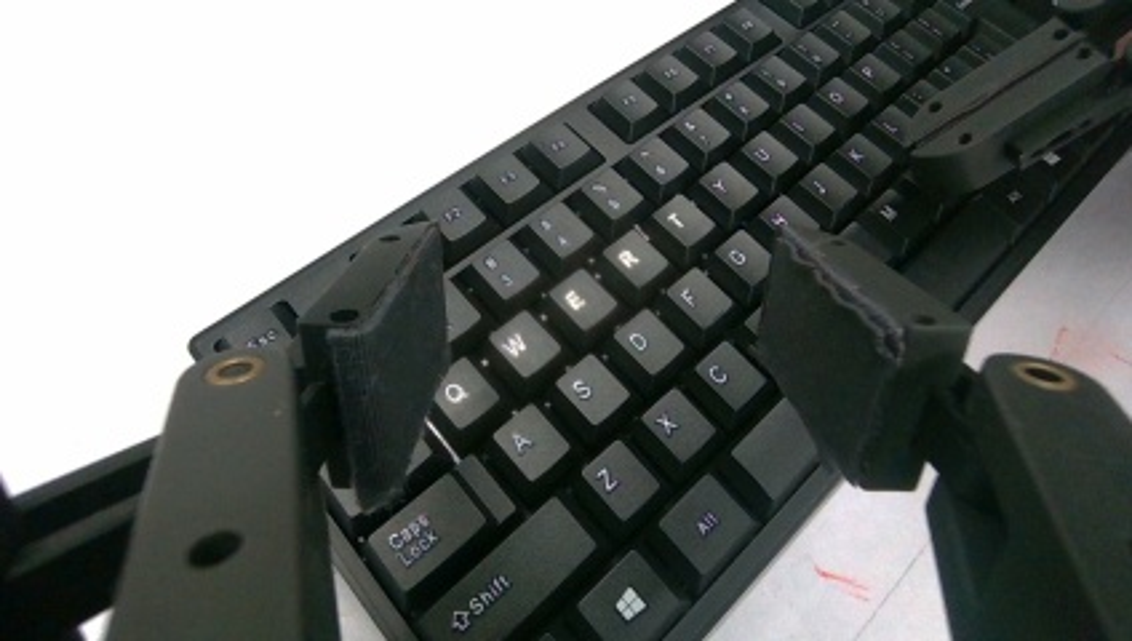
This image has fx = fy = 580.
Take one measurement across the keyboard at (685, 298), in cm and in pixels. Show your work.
Actual size ~ 13.0 cm
Edge pixels: (564, 107), (817, 504)
Size in the image = sqrt((817 - 564)**2 + (504 - 107)**2) = 471 px
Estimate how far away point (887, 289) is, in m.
0.08
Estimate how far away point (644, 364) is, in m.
0.14
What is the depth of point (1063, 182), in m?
0.18
